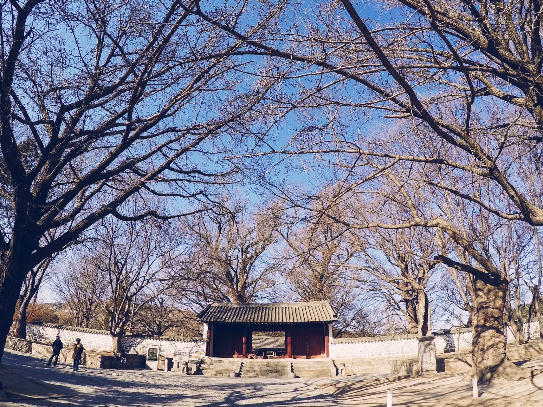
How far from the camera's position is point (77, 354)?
1656 cm

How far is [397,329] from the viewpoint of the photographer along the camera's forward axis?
34.7m

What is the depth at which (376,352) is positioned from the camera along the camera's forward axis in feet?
75.3

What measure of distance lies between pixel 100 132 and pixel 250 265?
78.7 feet

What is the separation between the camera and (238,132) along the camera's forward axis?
8.17 meters

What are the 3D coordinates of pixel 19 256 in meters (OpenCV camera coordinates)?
(-5.15, 1.08, 8.10)

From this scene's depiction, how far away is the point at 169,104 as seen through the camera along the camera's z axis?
329 inches

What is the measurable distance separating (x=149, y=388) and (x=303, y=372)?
11157 millimetres

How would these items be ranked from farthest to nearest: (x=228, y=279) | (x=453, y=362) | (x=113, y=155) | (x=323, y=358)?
(x=228, y=279) > (x=323, y=358) > (x=453, y=362) > (x=113, y=155)

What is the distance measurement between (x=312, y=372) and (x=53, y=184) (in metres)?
17.7

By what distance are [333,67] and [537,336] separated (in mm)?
24195

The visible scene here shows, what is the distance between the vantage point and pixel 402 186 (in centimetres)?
1062

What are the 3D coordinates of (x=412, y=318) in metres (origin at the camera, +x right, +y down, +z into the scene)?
(8.80, 7.17, 24.57)

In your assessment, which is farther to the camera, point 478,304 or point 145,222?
point 145,222

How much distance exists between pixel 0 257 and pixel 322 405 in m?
8.50

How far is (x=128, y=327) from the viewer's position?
33742 mm

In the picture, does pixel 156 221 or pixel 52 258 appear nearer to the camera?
pixel 156 221

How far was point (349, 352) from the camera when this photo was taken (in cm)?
2405

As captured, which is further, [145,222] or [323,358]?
[323,358]

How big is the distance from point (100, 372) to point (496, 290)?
16152 millimetres

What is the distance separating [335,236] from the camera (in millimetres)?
8437

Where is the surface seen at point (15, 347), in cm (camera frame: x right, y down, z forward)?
(-1474, 831, 2274)

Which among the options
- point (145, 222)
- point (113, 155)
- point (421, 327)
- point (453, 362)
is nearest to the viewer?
point (113, 155)
